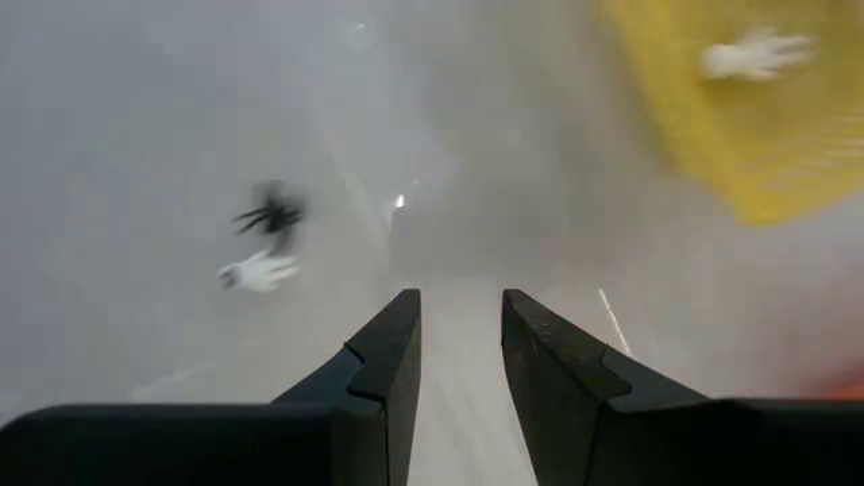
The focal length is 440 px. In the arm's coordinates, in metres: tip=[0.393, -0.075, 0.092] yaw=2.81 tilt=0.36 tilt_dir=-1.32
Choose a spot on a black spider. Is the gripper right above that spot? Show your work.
Black spider: pixel (280, 211)
Going straight down, the gripper lands at: (493, 270)
Offset right in the image ≈ -0.099 m
Offset up in the image ≈ 0.027 m
Image right, in the arm's axes = (cos(yaw), sin(yaw)) = (cos(2.81), sin(2.81)) = (-0.946, 0.326)
Image up, in the arm's axes = (-sin(yaw), cos(yaw)) = (-0.326, -0.946)
Move = offset right · image right + offset up · image up = -0.099 · (-0.946, 0.326) + 0.027 · (-0.326, -0.946) = (0.085, -0.058) m
New position = tip + move = (0.393, -0.075) + (0.085, -0.058) = (0.478, -0.133) m
Distance to move = √(0.085² + (-0.058)²) = 0.103 m
Lined up (within 0.02 m)? 0.103 ≥ 0.02, so no
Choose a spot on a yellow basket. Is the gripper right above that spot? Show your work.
Yellow basket: pixel (766, 137)
Going straight down, the gripper lands at: (493, 270)
Offset right in the image ≈ 0.106 m
Offset up in the image ≈ 0.055 m
Image right, in the arm's axes = (cos(yaw), sin(yaw)) = (cos(2.81), sin(2.81)) = (-0.946, 0.326)
Image up, in the arm's axes = (-sin(yaw), cos(yaw)) = (-0.326, -0.946)
Move = offset right · image right + offset up · image up = 0.106 · (-0.946, 0.326) + 0.055 · (-0.326, -0.946) = (-0.118, -0.017) m
New position = tip + move = (0.393, -0.075) + (-0.118, -0.017) = (0.275, -0.092) m
Distance to move = √((-0.118)² + (-0.017)²) = 0.119 m
Lined up (within 0.02 m)? 0.119 ≥ 0.02, so no
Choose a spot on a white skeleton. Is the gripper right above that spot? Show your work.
White skeleton: pixel (748, 60)
Going straight down, the gripper lands at: (493, 270)
Offset right in the image ≈ 0.094 m
Offset up in the image ≈ 0.083 m
Image right, in the arm's axes = (cos(yaw), sin(yaw)) = (cos(2.81), sin(2.81)) = (-0.946, 0.326)
Image up, in the arm's axes = (-sin(yaw), cos(yaw)) = (-0.326, -0.946)
Move = offset right · image right + offset up · image up = 0.094 · (-0.946, 0.326) + 0.083 · (-0.326, -0.946) = (-0.116, -0.048) m
New position = tip + move = (0.393, -0.075) + (-0.116, -0.048) = (0.277, -0.123) m
Distance to move = √((-0.116)² + (-0.048)²) = 0.126 m
Lined up (within 0.02 m)? 0.126 ≥ 0.02, so no
